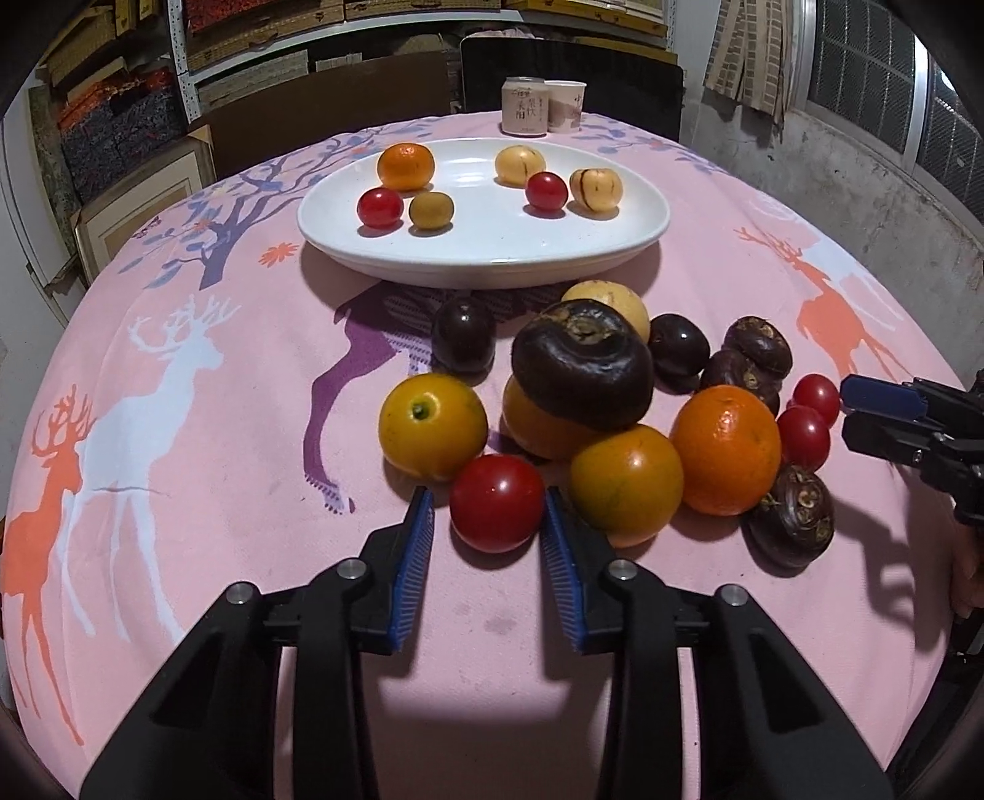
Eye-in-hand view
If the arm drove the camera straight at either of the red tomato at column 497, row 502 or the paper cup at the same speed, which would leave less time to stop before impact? The red tomato.
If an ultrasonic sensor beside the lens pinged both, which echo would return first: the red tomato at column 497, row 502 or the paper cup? The red tomato.
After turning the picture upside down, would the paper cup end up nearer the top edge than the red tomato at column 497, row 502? No.
